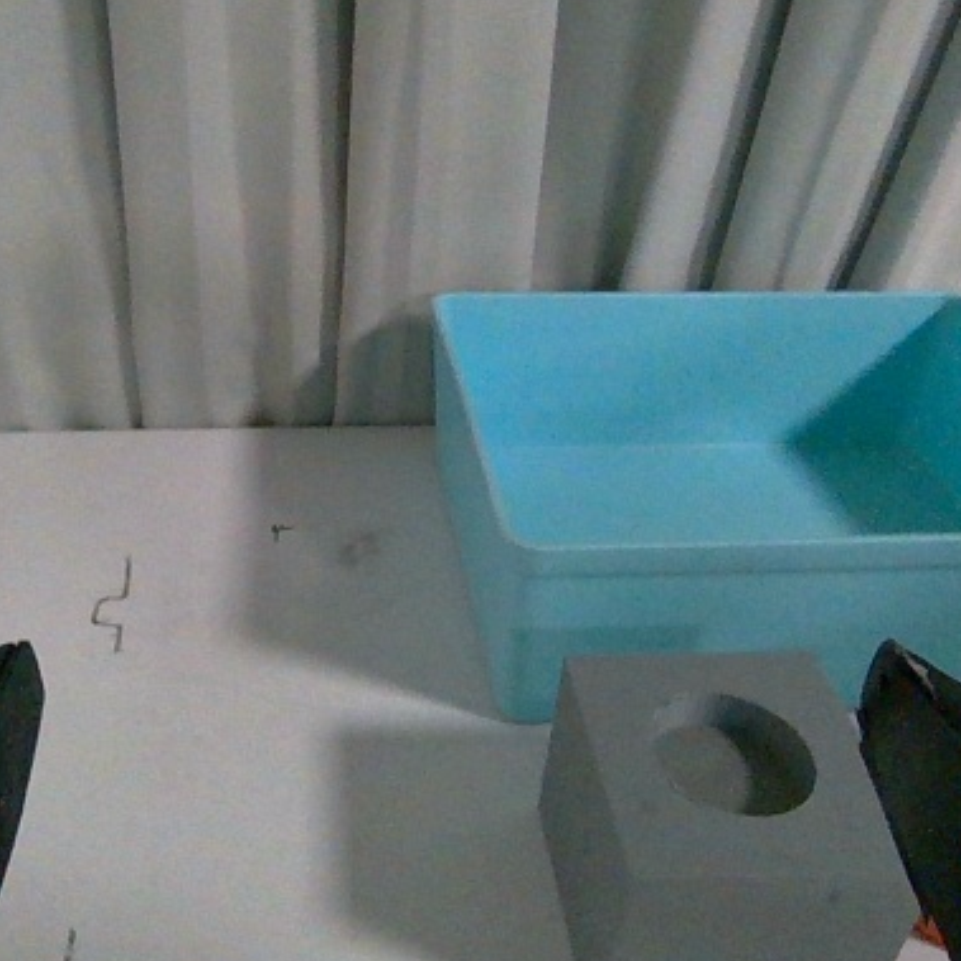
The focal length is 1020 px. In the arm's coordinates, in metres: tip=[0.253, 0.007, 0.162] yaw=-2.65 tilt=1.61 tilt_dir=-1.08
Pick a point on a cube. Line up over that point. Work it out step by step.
Cube: pixel (731, 881)
Where the gripper would land: below the image
Offset right in the image ≈ 0.105 m
Offset up in the image ≈ 0.108 m
Image right, in the arm's axes = (cos(yaw), sin(yaw)) = (cos(-2.65), sin(-2.65)) = (-0.882, -0.472)
Image up, in the arm's axes = (-sin(yaw), cos(yaw)) = (0.472, -0.882)
Move = offset right × image right + offset up × image up = 0.105 × (-0.882, -0.472) + 0.108 × (0.472, -0.882) = (-0.042, -0.145) m
Goal = tip + move = (0.253, 0.007) + (-0.042, -0.145) = (0.211, -0.138) m
Length of the move = √((-0.042)² + (-0.145)²) = 0.151 m
Lined up to begin with (within 0.02 m)? 0.151 ≥ 0.02, so no
